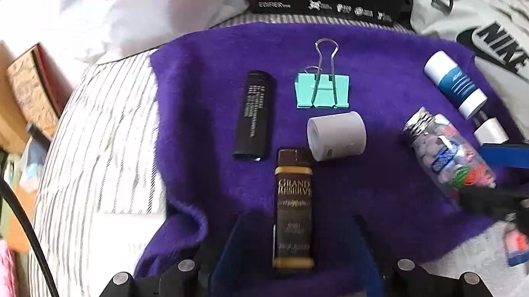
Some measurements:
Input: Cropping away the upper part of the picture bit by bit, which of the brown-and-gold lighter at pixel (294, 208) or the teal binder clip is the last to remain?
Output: the brown-and-gold lighter
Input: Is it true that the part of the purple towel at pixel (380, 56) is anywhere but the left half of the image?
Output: yes
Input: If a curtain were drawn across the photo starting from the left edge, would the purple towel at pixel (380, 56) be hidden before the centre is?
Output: no
